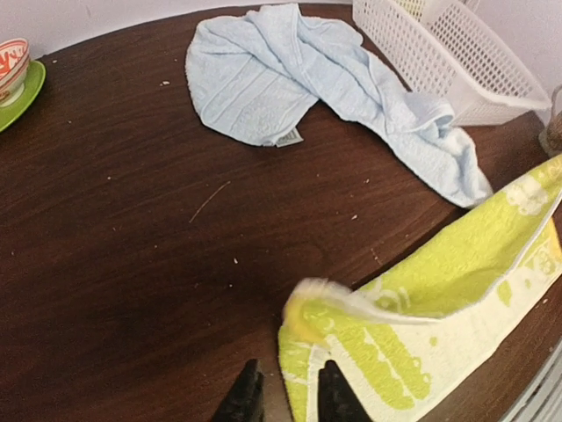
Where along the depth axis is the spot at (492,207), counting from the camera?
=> About 11.7 inches
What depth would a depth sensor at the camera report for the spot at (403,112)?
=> About 12.9 inches
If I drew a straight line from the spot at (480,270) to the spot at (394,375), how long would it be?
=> About 6.1 inches
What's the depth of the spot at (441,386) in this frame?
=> About 8.9 inches
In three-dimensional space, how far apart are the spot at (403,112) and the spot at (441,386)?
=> About 12.1 inches
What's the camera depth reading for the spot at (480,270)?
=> About 10.9 inches
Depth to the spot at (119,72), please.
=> About 12.3 inches
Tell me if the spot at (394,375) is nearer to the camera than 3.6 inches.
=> No
